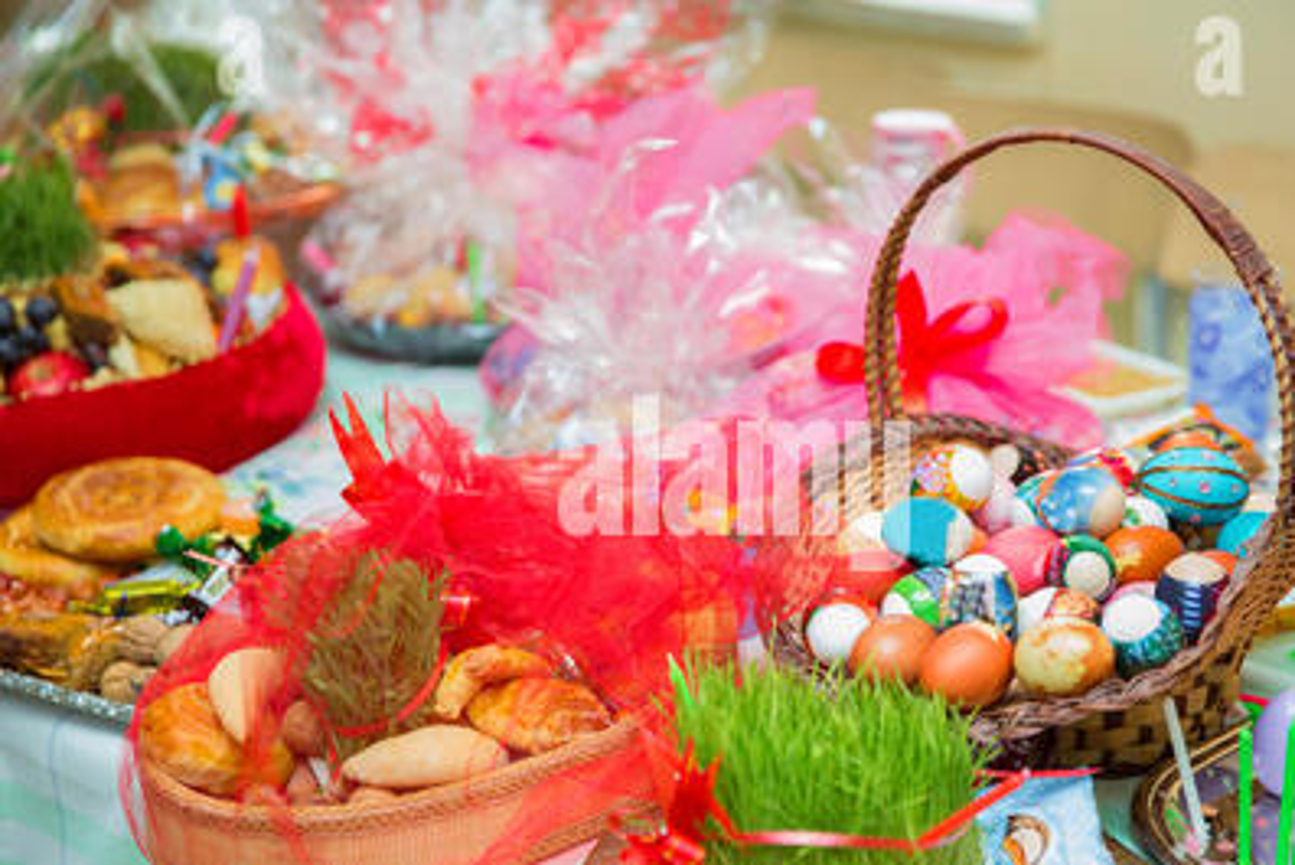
the wicker basket at pixel (1257, 579) distance from lens: 131 cm
the red ribbon at pixel (699, 804) distance from lens: 121 cm
point (673, 187) distance from lens: 188 cm
point (380, 729) distance from lens: 130 cm
point (441, 540) distance from lens: 140 cm
point (458, 801) distance from lens: 126 cm
the red ribbon at pixel (699, 804) distance from the wicker basket at pixel (1257, 579): 34 cm
line length point (458, 801) to point (673, 187): 75 cm
